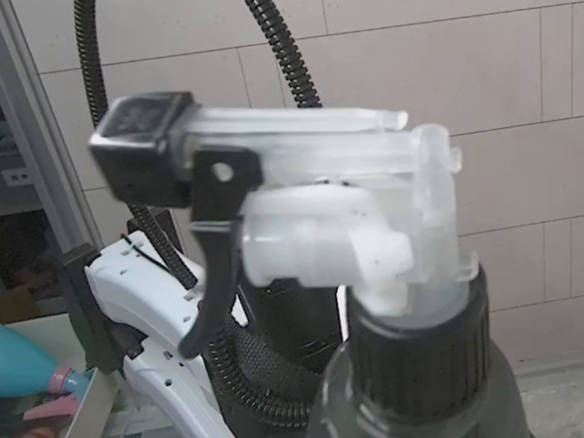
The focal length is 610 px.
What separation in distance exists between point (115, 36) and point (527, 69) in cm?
44.0

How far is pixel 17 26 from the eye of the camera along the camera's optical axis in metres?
0.683

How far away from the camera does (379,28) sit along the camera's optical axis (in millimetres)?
642

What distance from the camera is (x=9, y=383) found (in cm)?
89.1

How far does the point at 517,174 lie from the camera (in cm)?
70.8

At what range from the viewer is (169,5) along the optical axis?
0.658 metres

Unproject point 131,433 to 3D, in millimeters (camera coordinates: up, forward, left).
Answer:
(-242, 870, 182)

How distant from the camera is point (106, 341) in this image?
0.576m

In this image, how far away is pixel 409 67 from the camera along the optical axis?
2.163ft

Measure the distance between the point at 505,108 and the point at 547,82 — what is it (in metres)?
0.056

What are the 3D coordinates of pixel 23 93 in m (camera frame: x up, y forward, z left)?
(0.124, 0.695, 0.258)

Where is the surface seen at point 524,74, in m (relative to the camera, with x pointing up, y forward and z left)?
(0.152, 0.645, -0.263)

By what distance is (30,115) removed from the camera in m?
0.707

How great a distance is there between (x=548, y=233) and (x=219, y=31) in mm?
458

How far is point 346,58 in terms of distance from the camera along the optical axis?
0.664m
